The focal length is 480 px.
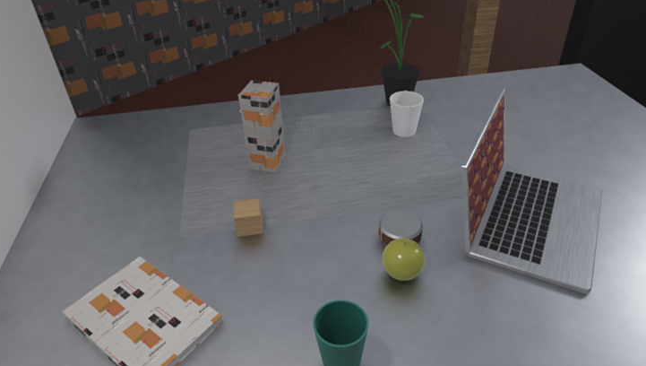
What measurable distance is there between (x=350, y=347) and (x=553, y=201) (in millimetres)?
598

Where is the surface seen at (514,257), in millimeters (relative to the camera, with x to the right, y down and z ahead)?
(355, 136, 899)

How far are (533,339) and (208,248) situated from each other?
60.4cm

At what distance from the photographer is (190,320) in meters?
0.807

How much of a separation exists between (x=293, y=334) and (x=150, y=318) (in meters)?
0.242

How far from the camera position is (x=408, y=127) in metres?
1.234

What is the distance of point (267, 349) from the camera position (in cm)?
77.9

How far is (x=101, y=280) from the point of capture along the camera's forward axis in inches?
35.70

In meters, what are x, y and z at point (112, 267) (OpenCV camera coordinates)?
(-0.403, 0.161, 0.931)

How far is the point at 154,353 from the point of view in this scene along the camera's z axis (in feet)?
2.496

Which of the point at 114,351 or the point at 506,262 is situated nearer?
the point at 114,351

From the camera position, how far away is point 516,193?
3.421 feet

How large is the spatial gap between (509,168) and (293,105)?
62.8cm

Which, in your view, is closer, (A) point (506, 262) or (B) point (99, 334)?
(B) point (99, 334)

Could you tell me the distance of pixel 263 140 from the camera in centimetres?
110.3

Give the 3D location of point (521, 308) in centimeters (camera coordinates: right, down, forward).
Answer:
(33.7, 21.1, 82.3)

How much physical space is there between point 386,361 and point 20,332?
24.15 inches

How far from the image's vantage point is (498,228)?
0.959 m

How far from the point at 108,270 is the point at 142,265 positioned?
7.4 cm

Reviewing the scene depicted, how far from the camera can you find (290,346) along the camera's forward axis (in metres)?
0.782
